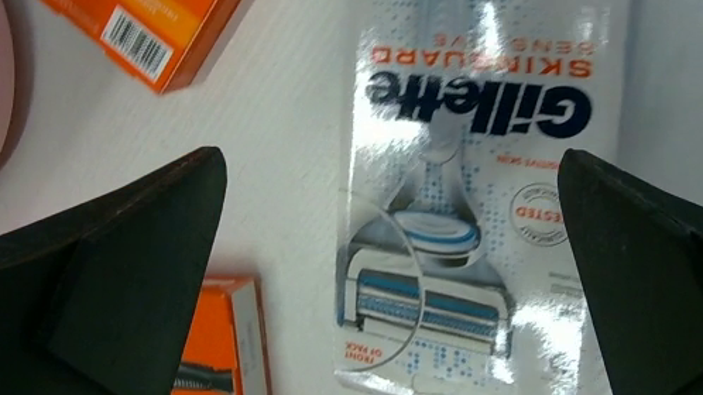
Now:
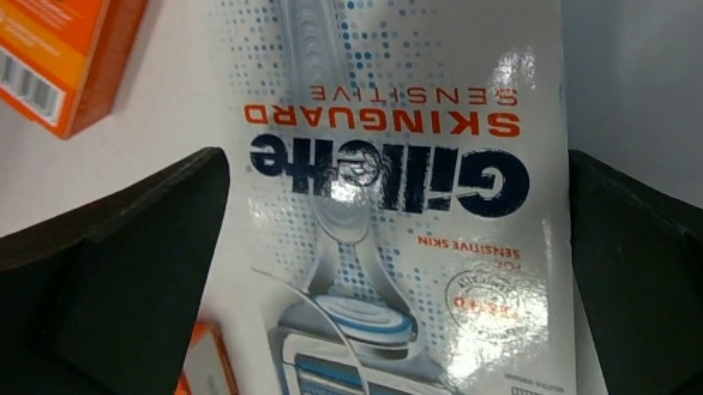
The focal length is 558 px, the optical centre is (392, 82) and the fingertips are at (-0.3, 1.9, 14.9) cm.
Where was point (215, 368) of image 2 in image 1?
[252, 316]
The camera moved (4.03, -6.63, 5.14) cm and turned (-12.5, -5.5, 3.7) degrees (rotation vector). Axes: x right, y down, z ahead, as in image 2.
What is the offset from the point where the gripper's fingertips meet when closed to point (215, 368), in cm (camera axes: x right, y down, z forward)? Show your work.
Same point in image 1: (252, 316)
Lens distortion: small
Without the rotation = (252, 316) rotated by (12.5, 5.5, -3.7) degrees = (325, 186)
Parallax in y = 186 - 368 = -182 px
Pixels from centre = 186 - 82 = 104 px
Depth = (focal length * move down - pixels from centre * move ahead) / parallax = (558 * (-6.63) - 104 * 5.14) / (-182) = (-3699.54 - 534.56) / (-182) = -4234.1 / (-182) = 23.3 cm
Right of the camera ~ -7.5 cm
Down from the camera ~ 12.1 cm
From the fingertips = (right, down, depth) - fingertips = (-7.5, 12.1, 23.3) - (-0.3, 1.9, 14.9) = (-7.2, 10.2, 8.4) cm
Between the fingers? no
